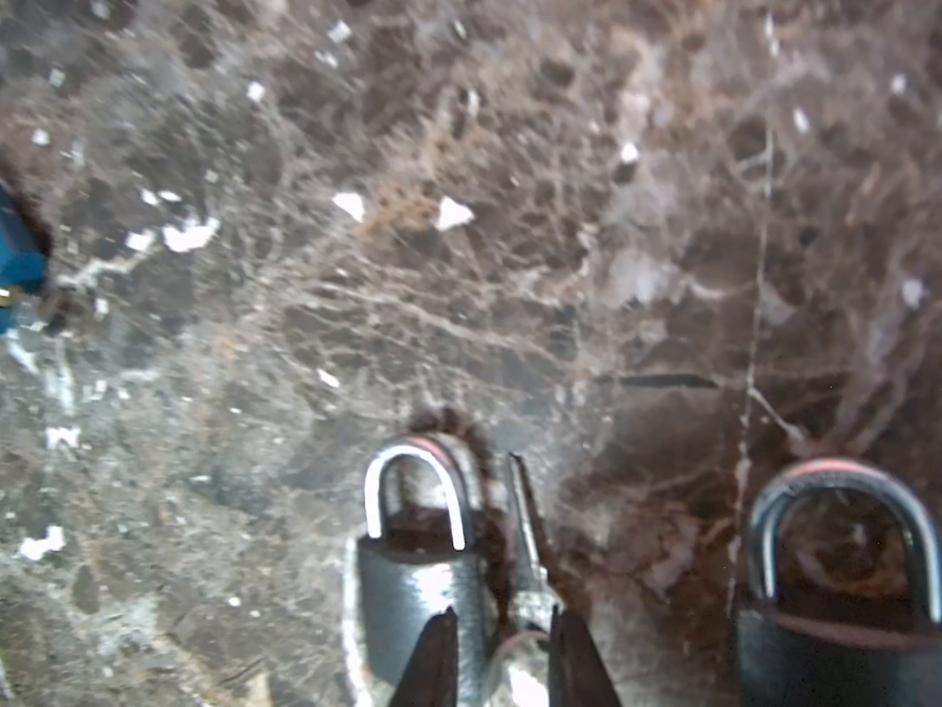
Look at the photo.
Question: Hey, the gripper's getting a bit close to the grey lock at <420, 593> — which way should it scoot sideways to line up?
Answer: left

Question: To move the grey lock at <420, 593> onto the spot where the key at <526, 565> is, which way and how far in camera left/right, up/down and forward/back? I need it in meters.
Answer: right: 0.022, up: 0.004 and forward: 0.003

